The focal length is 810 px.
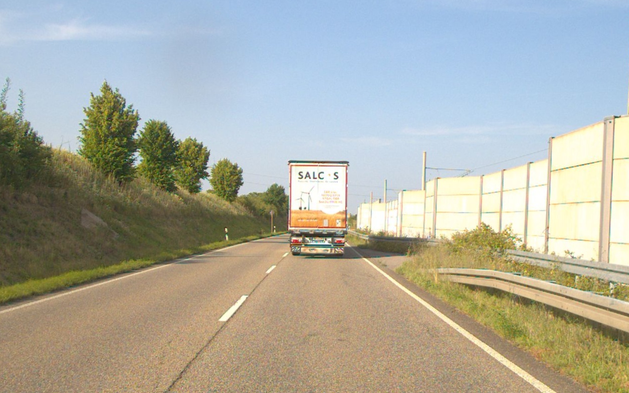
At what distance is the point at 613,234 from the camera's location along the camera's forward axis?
2015 cm

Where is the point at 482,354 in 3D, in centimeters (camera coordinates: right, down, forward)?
(200, 181, 955)

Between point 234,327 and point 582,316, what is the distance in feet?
16.3

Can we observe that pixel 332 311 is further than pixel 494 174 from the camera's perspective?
No

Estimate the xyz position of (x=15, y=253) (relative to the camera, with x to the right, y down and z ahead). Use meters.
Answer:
(-8.60, 1.57, 23.33)

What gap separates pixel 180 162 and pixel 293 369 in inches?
2512

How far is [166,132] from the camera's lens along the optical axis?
68786 millimetres

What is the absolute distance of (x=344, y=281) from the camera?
21.1 m

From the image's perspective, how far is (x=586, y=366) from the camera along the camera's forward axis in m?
8.16

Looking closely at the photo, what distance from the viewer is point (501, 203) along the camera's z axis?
40.2 meters

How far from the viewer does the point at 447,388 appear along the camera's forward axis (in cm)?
749

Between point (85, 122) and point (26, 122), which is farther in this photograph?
point (85, 122)

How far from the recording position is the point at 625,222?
19757 millimetres

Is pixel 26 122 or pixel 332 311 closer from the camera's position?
pixel 332 311

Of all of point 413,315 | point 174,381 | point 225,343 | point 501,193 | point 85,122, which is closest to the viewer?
point 174,381

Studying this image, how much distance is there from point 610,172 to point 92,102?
40.5 m

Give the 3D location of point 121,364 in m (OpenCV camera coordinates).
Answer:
(-2.06, 1.71, 8.60)

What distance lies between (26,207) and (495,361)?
78.7 feet

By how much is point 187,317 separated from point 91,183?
31730 millimetres

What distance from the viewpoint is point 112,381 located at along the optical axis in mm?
7703

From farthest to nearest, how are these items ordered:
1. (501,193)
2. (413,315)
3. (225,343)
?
(501,193) > (413,315) > (225,343)

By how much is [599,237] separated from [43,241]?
1716cm

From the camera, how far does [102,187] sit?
158 ft
